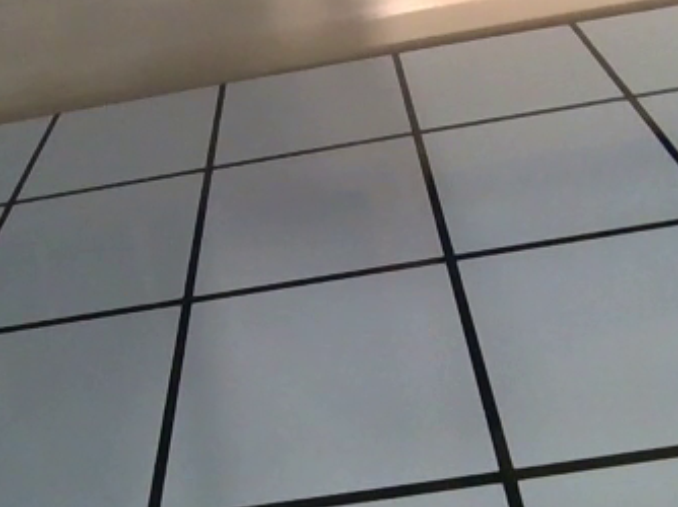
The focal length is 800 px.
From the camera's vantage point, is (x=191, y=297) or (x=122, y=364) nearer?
(x=122, y=364)

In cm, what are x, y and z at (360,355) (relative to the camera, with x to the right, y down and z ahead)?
(0.7, 3.4, 26.4)

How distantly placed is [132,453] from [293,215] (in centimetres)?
12.9

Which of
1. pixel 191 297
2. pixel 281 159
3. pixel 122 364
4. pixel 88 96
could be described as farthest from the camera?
pixel 88 96

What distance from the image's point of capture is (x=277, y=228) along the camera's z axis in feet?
1.092

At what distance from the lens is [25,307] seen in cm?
31.7

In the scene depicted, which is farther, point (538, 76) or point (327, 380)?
point (538, 76)

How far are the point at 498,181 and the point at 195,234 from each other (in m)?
0.129

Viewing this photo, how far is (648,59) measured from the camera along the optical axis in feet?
1.323

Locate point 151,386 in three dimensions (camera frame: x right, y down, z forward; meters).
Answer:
(-0.063, 0.045, 0.268)

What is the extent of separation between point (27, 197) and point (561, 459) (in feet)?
0.939

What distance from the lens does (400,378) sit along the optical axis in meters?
0.253

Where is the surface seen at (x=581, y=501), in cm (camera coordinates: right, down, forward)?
(6.3, 6.5, 20.7)

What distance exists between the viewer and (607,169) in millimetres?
330

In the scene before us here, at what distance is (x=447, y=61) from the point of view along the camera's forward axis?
43.7cm

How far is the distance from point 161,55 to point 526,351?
1.041 ft

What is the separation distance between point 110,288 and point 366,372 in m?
0.118

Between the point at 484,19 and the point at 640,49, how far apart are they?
0.101 m

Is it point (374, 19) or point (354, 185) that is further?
point (374, 19)

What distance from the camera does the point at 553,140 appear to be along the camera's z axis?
35.5cm

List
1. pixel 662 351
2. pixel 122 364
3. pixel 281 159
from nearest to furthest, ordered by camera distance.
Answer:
pixel 662 351
pixel 122 364
pixel 281 159

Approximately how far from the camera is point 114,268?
1.077 ft

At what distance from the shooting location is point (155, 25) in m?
0.470
